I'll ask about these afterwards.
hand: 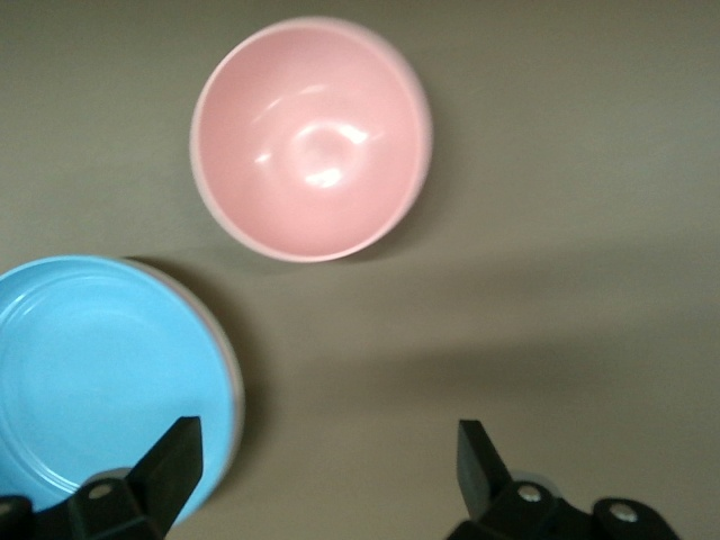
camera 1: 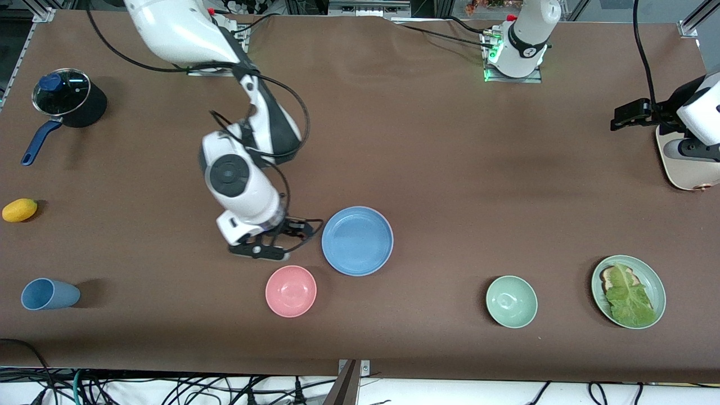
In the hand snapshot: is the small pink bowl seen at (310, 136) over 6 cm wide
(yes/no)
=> yes
